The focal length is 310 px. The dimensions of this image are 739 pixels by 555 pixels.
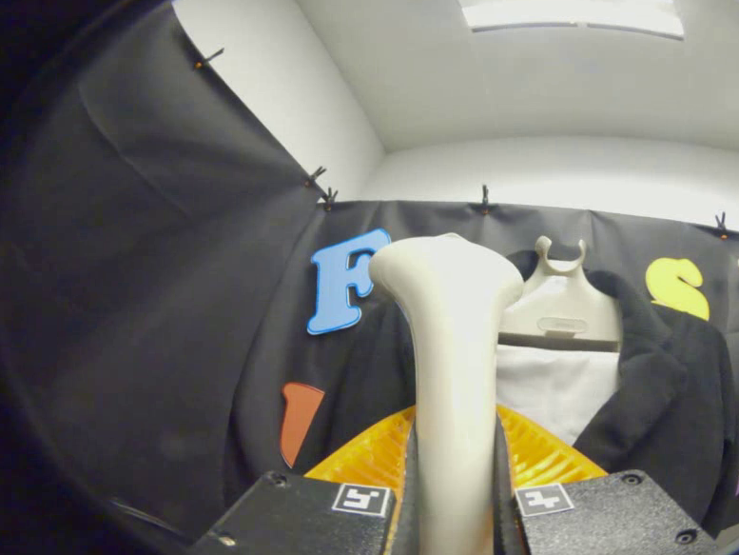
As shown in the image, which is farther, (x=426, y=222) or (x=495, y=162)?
(x=495, y=162)

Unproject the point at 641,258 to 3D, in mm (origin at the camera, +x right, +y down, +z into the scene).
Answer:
(696, -70, 585)

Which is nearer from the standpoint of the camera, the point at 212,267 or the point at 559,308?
the point at 559,308

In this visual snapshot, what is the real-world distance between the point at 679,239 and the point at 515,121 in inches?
64.48

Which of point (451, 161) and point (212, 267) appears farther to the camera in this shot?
point (451, 161)

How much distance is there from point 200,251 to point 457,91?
1933 millimetres

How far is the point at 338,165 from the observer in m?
2.061

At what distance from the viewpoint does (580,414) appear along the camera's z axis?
16.7 centimetres

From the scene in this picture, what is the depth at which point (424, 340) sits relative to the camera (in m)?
0.127

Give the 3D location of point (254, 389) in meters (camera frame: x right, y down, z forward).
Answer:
(-0.330, 0.328, 0.752)

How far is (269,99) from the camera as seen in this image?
1462 mm

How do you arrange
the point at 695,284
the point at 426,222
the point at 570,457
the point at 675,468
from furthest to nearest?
the point at 426,222 > the point at 695,284 > the point at 675,468 > the point at 570,457

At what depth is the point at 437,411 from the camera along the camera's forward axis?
106 mm

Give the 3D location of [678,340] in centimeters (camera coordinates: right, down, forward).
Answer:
(26.0, 6.2, 16.4)

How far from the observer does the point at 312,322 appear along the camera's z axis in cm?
86.0

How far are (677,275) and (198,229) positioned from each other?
130.8 cm

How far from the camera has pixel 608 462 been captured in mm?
124

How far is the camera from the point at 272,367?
801 mm

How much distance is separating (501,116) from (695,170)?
1.365m

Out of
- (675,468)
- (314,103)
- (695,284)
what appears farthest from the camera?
(314,103)

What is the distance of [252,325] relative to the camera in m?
0.853

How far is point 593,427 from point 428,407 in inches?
5.66

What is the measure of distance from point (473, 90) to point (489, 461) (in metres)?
2.264
